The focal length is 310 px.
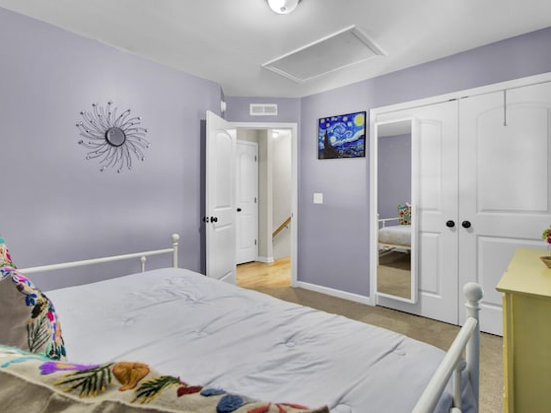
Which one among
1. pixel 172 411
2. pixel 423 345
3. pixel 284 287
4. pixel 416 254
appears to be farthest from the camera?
pixel 284 287

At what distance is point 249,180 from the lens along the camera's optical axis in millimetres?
5240

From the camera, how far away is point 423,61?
2.83 metres

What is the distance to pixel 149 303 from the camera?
1.57 meters

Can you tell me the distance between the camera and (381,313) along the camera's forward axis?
3022 millimetres

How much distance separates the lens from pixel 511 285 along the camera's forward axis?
51.0 inches

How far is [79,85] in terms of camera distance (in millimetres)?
2406

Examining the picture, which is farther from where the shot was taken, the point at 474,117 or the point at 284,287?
the point at 284,287

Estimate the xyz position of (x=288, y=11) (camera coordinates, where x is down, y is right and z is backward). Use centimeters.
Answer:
(-127, 9, -200)

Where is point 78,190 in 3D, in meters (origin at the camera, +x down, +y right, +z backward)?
(-0.12, -1.54, -2.42)

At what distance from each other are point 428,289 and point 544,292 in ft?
5.86

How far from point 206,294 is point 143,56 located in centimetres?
230

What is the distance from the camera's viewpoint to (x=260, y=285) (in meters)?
4.03

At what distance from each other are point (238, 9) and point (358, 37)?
37.3 inches

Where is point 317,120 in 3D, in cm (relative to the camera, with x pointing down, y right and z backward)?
(-104, 52, -370)

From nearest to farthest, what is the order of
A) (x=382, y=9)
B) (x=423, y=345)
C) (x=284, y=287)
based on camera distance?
1. (x=423, y=345)
2. (x=382, y=9)
3. (x=284, y=287)

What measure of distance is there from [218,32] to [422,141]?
205cm

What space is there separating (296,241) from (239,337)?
2.80 meters

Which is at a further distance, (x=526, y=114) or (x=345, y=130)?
(x=345, y=130)

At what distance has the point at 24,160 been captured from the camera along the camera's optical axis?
7.06ft

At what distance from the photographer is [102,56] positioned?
254cm

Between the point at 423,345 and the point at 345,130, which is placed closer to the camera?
the point at 423,345

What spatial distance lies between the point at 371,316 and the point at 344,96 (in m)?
2.37
